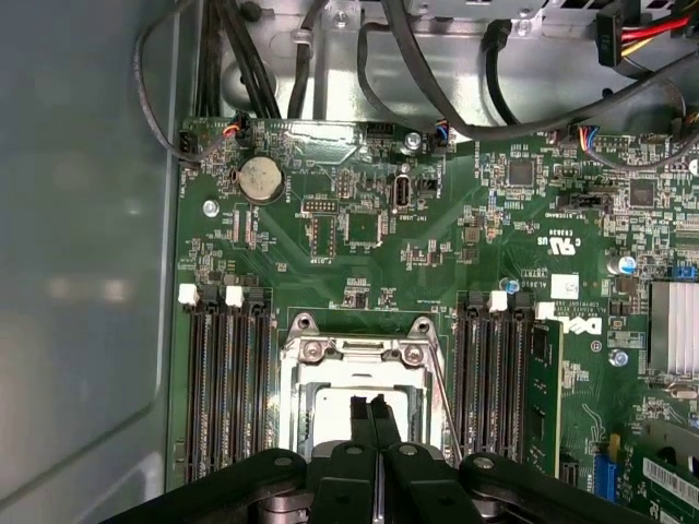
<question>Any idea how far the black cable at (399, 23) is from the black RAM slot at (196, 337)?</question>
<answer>15.7 cm</answer>
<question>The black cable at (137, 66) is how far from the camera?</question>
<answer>16.6 cm</answer>
